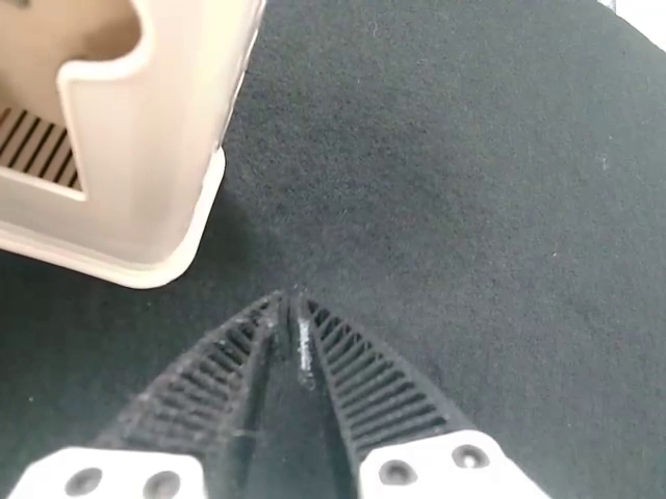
the spot at pixel column 305, row 210 depth beyond the spot at pixel column 14, row 265:
0.053 m
camera distance difference the spot at pixel column 634, row 436 vs the spot at pixel column 83, row 320:
0.071 m
depth of the spot at pixel column 297, row 127:
0.251 m
range to the spot at pixel column 378, row 271:
0.236 m
depth reading for the spot at pixel column 587, row 261:
0.289 m
distance between the spot at pixel column 83, row 320 and the spot at pixel column 378, row 271:
0.130 m
estimated 3D distance, the spot at pixel column 587, row 261 to the spot at pixel column 634, row 436:
0.100 m
the spot at pixel column 14, row 265 to the spot at pixel column 305, row 210 straight line:
0.122 m
